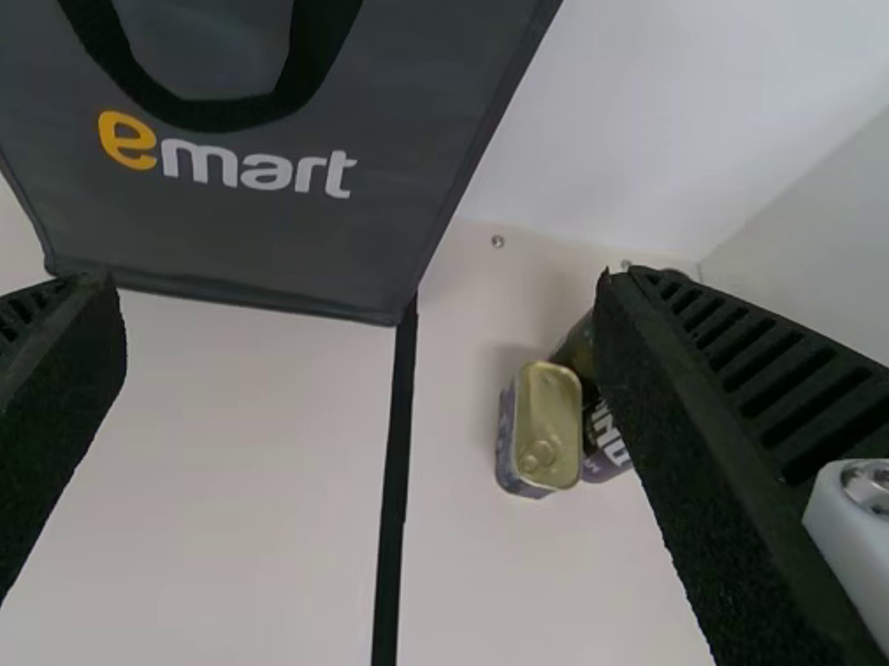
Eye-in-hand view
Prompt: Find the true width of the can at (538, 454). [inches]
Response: I'd say 2.6 inches.

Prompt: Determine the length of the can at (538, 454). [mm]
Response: Approximately 105 millimetres.

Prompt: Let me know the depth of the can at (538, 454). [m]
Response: 0.528 metres.

